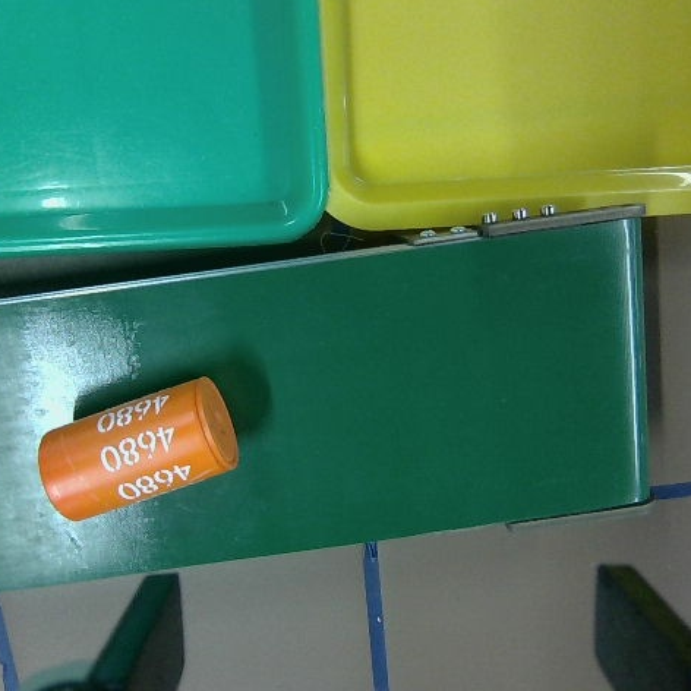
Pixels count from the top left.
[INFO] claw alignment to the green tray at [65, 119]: Left: 15.8cm, up: 15.3cm
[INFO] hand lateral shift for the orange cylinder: Left: 9.0cm
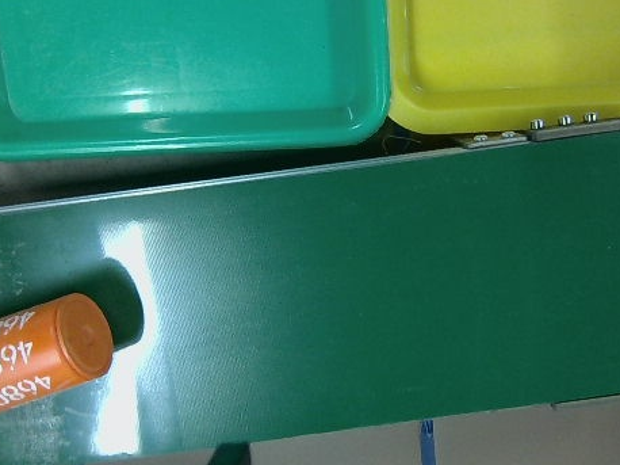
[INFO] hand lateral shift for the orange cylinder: Left: 19.0cm
